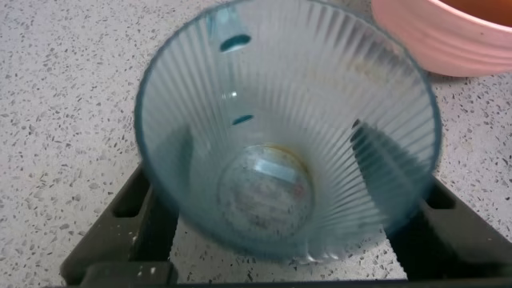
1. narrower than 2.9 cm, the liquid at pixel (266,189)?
no
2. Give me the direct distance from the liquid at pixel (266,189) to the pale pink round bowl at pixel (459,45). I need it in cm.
About 14.5 cm, straight-line.
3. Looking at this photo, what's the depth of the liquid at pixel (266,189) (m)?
Depth: 0.158 m.
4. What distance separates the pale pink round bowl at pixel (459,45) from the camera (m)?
It's roughly 0.154 m from the lens.
